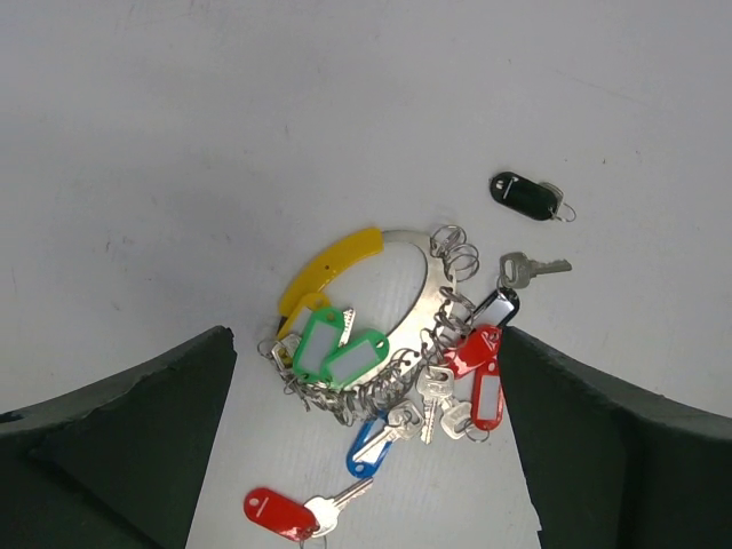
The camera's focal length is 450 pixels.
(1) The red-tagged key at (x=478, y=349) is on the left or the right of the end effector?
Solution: right
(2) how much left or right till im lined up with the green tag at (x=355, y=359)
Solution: 8 millimeters left
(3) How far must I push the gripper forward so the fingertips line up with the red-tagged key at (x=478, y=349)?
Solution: approx. 74 millimeters
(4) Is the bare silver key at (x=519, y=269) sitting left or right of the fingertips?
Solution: right
